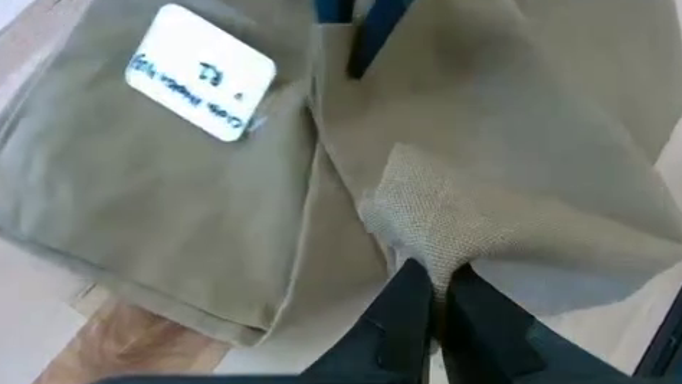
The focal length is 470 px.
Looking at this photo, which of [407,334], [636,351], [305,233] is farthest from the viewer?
[636,351]

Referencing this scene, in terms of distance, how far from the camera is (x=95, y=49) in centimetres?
18.4

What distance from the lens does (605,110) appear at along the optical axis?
0.620 feet

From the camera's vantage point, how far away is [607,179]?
0.176 m

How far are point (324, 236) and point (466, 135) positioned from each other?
0.068 meters

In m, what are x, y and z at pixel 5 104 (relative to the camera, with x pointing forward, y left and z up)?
(0.179, 0.119, 0.031)

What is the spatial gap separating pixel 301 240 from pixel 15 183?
103 millimetres

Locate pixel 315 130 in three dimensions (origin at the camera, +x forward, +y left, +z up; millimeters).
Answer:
(176, 9, 23)

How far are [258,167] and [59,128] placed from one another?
0.238 ft

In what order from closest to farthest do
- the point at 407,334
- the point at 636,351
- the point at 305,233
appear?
the point at 407,334 < the point at 305,233 < the point at 636,351

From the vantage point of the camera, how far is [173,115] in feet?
0.595

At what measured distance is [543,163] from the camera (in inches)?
7.02

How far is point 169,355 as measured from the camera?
0.178m

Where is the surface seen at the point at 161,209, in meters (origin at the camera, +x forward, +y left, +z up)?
(0.178, 0.065, -0.006)

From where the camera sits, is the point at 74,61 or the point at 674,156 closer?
the point at 74,61

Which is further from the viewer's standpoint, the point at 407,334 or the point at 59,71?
the point at 59,71

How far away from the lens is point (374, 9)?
0.514 ft

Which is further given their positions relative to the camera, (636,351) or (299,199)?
(636,351)

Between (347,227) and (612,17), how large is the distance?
15.6cm

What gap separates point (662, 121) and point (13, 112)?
27.0 centimetres

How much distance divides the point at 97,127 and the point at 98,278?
0.055 meters

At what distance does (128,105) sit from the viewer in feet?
0.596

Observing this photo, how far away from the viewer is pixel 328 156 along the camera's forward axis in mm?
174
